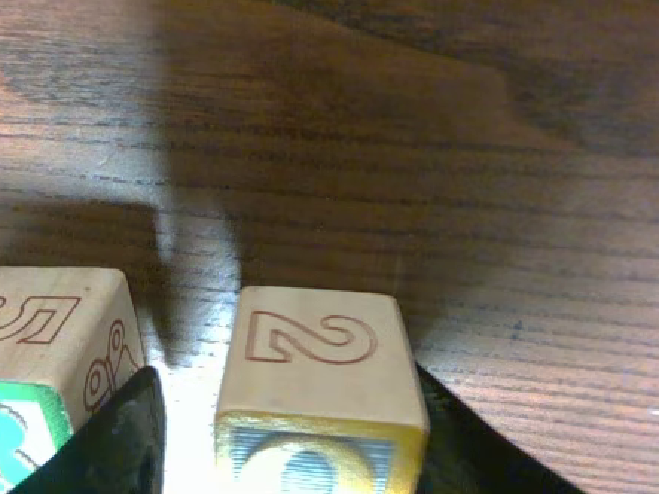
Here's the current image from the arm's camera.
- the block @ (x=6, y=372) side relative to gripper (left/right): left
